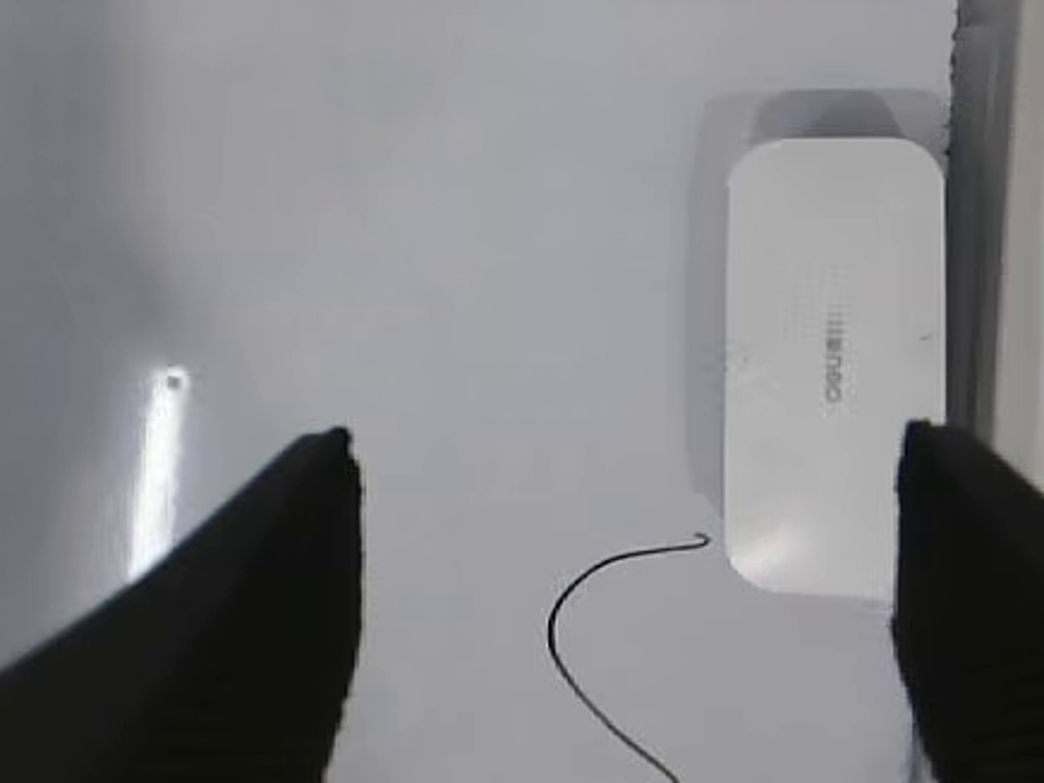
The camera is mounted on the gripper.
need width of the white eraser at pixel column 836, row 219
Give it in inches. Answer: About 2.4 inches
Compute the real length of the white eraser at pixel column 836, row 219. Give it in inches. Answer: About 5.1 inches
